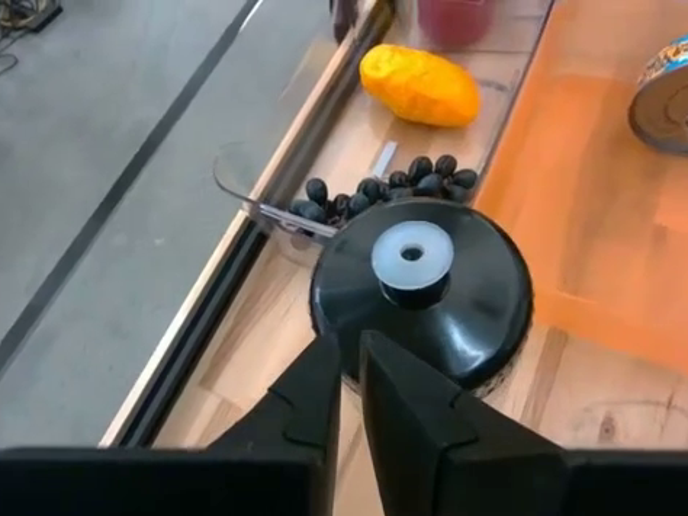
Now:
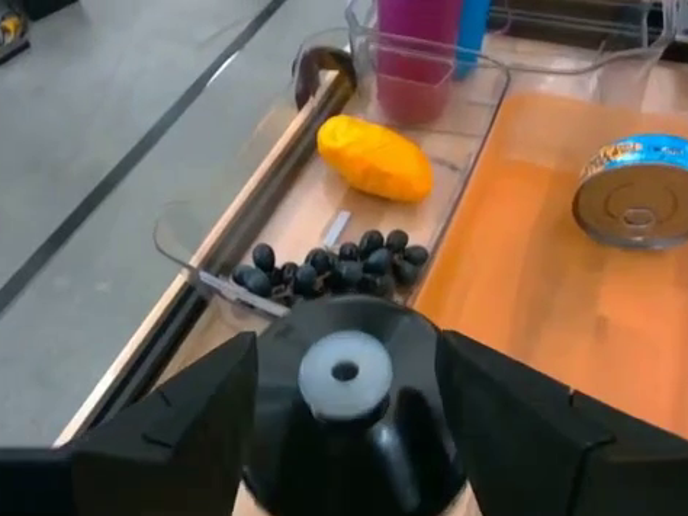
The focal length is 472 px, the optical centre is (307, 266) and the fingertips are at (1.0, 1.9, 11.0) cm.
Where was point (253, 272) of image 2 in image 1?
[308, 205]
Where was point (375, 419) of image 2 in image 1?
[438, 296]
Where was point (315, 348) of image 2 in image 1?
[385, 235]
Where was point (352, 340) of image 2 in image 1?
[417, 227]
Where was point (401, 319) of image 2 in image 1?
[461, 216]
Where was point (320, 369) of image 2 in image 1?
[390, 253]
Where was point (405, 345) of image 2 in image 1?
[465, 239]
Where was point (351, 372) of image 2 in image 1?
[417, 254]
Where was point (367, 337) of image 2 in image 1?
[431, 225]
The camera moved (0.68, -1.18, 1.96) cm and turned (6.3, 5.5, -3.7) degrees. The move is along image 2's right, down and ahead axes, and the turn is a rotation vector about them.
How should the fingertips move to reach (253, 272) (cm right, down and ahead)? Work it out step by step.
In image 1: (308, 205)
Lens distortion: small
With the camera's turn undone = (308, 205) rotated by (-6.3, -5.5, 3.7) degrees = (265, 256)
Disparity in y = 256 - 272 = -16 px
Pixels from centre = 256 - 266 = -10 px
Depth = (focal length × move down - pixels from centre × move ahead) / disparity = (472 × (-1.18) - (-10) × 1.96) / (-16) = (-556.96 - (-19.6)) / (-16) = -537.36 / (-16) = 33.6 cm
Right of the camera = (x - centre x) × depth / focal length = (253 - 307) × 33.6 / 472 = -3.8 cm
Down from the camera = (y - centre y) × depth / focal length = (272 - 266) × 33.6 / 472 = 0.4 cm
Offset = (right, down, depth) - fingertips = (-3.8, 0.4, 33.6) - (1.0, 1.9, 11.0) = (-4.8, -1.5, 22.6) cm
Is that point where the fingertips would close? no
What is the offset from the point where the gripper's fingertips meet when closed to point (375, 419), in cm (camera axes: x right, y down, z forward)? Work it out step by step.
In image 1: (438, 296)
Lens distortion: small
With the camera's turn undone = (438, 296) rotated by (-6.3, -5.5, 3.7) degrees = (388, 354)
Disparity in y = 354 - 419 = -65 px
Pixels from centre = 354 - 266 = 88 px
Depth = (focal length × move down - pixels from centre × move ahead) / disparity = (472 × (-1.18) - 88 × 1.96) / (-65) = (-556.96 - 172.48) / (-65) = -729.44 / (-65) = 11.2 cm
Right of the camera = (x - centre x) × depth / focal length = (375 - 307) × 11.2 / 472 = 1.6 cm
Down from the camera = (y - centre y) × depth / focal length = (419 - 266) × 11.2 / 472 = 3.6 cm
Offset = (right, down, depth) - fingertips = (1.6, 3.6, 11.2) - (1.0, 1.9, 11.0) = (0.6, 1.7, 0.2) cm
Is that point where the fingertips would close? maybe
